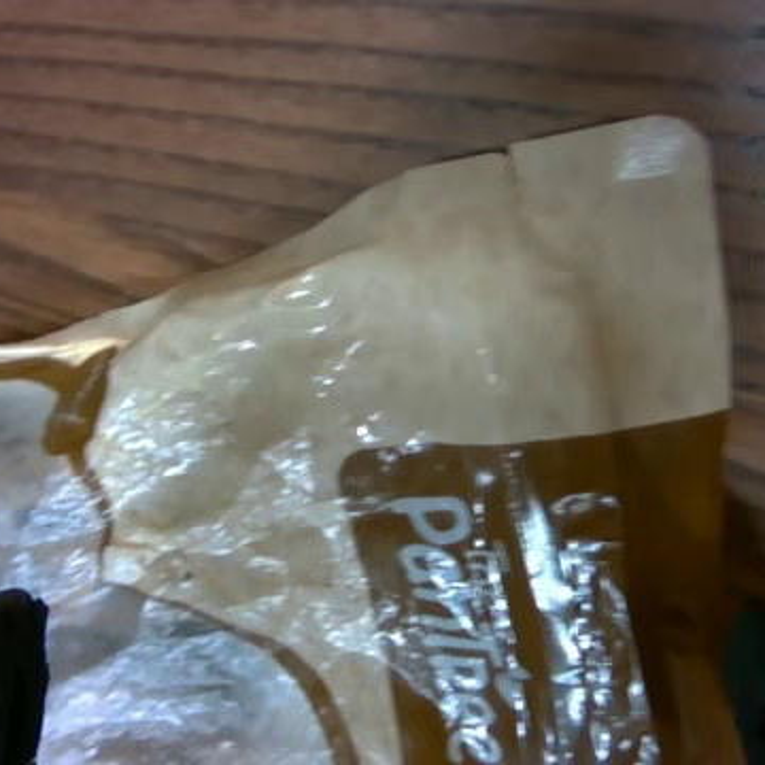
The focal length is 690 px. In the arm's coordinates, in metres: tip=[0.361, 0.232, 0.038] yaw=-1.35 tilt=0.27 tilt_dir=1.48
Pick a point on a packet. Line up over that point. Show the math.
Packet: at (338, 477)
Where the gripper would land: (448, 515)
Gap right in the image ~ -0.021 m
Gap up in the image ~ 0.004 m
Image right, in the arm's axes = (cos(yaw), sin(yaw)) = (cos(-1.35), sin(-1.35)) = (0.219, -0.976)
Image up, in the arm's axes = (-sin(yaw), cos(yaw)) = (0.976, 0.219)
Move = gap right * image right + gap up * image up = -0.021 * (0.219, -0.976) + 0.004 * (0.976, 0.219) = (-0.001, 0.021) m
New position = tip + move = (0.361, 0.232) + (-0.001, 0.021) = (0.360, 0.253) m
Distance to move = sqrt((-0.001)**2 + 0.021**2) = 0.021 m
Lined up before moving (within 0.02 m)? 0.021 >= 0.02, so no
